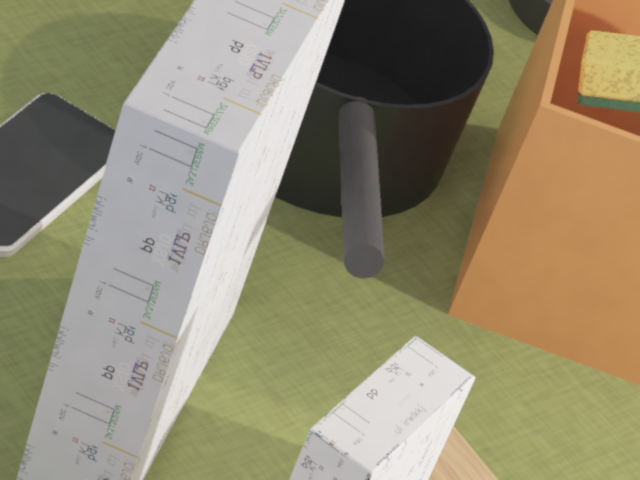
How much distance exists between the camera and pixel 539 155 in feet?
4.28

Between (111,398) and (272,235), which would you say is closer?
(111,398)

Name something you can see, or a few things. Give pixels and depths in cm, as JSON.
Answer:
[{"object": "pot", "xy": [402, 137], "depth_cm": 139.1}]

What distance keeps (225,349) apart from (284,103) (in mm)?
245

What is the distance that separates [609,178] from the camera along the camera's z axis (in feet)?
4.27

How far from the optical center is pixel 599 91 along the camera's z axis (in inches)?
53.22

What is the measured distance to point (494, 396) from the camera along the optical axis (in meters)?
1.35

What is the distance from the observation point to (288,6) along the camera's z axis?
1.10 metres

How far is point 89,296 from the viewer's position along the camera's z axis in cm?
109.0

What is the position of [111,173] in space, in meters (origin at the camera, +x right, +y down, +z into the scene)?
(-0.095, -0.030, 1.041)

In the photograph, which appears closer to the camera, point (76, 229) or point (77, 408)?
point (77, 408)

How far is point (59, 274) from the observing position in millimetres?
1323

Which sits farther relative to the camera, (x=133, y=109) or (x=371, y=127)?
(x=371, y=127)

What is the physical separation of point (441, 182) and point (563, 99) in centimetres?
10.3

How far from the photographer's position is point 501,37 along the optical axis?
5.331 ft

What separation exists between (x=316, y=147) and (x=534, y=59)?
0.16m

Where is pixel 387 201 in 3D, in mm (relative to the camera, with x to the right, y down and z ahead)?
(43, -24, 1432)

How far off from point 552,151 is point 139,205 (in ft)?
1.10
